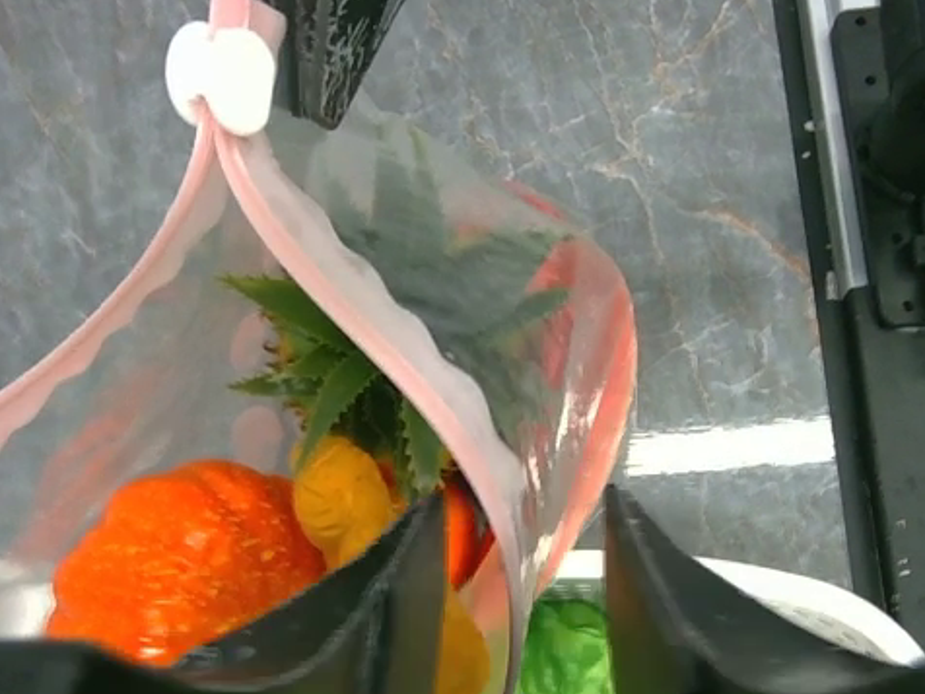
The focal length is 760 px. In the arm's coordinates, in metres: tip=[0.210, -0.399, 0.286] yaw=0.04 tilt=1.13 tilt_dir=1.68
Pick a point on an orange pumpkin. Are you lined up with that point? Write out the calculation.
Orange pumpkin: at (199, 547)
Where the gripper would land if it went straight down: (523, 510)
Error right in the picture ≈ -0.088 m
Error up in the picture ≈ -0.003 m
Picture right, in the arm's axes = (cos(yaw), sin(yaw)) = (cos(0.04), sin(0.04)) = (0.999, 0.040)
Picture up, in the arm's axes = (-sin(yaw), cos(yaw)) = (-0.040, 0.999)
Move = error right · picture right + error up · picture up = -0.088 · (0.999, 0.040) + (-0.003) · (-0.040, 0.999) = (-0.088, -0.007) m
Goal = tip + move = (0.210, -0.399) + (-0.088, -0.007) = (0.122, -0.406) m
Length of the move = √((-0.088)² + (-0.007)²) = 0.088 m
Lined up (within 0.02 m)? 0.088 ≥ 0.02, so no
